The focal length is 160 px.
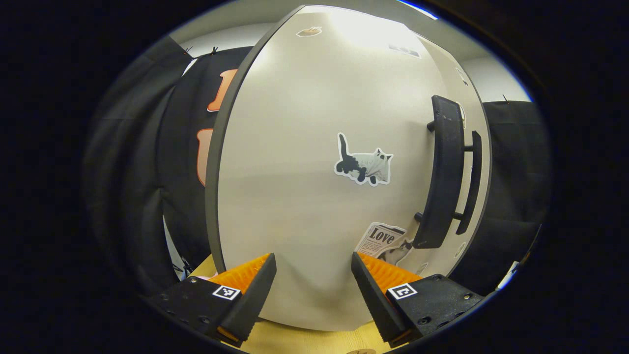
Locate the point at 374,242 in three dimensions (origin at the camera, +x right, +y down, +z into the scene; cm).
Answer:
(6.2, 7.4, 14.2)

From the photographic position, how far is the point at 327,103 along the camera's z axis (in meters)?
0.130

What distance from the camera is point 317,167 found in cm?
13.6

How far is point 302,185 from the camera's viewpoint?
0.137 meters

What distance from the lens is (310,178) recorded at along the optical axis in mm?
137

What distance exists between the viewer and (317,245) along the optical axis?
5.61 inches

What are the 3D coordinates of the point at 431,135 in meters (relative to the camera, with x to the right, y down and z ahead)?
(0.129, -0.054, 0.132)

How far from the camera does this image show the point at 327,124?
0.433 ft

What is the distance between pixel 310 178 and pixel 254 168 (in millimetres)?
52

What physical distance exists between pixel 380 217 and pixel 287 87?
0.169 meters

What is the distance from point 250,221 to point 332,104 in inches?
5.83

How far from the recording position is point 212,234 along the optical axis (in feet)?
0.442

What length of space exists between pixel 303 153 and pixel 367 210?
0.274 feet

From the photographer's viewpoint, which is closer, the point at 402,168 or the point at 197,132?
the point at 402,168

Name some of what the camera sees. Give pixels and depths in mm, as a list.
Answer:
- cat sticker (363,166): 135 mm

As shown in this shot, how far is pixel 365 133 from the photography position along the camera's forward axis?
0.133 metres

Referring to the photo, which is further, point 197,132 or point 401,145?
point 197,132

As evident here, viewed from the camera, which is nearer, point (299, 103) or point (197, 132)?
point (299, 103)
